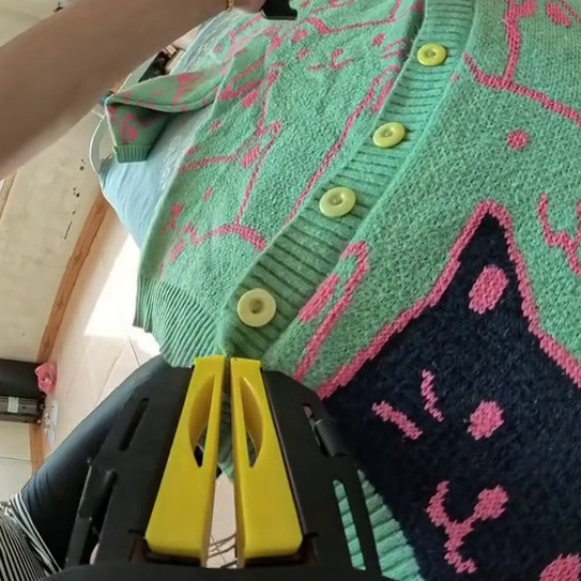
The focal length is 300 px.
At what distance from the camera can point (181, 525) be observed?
0.157 feet

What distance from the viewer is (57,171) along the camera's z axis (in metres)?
2.373

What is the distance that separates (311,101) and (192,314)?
245 millimetres

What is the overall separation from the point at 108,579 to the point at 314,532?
45 mm

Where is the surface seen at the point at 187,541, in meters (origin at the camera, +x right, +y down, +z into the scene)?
(-0.020, 0.051, 0.045)

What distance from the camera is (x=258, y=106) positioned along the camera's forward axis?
0.332 m

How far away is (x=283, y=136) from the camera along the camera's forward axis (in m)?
0.291

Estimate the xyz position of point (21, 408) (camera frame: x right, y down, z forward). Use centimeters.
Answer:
(-316.7, 123.4, 241.0)

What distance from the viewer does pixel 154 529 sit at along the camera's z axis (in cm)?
4.5

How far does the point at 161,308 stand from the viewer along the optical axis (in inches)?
12.54

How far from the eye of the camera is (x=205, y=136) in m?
0.360

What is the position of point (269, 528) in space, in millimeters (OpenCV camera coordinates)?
(-2, 51, 52)

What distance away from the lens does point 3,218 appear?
2159 mm

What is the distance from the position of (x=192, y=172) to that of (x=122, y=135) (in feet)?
0.973

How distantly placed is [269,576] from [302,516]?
0.77 inches

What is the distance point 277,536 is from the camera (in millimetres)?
51
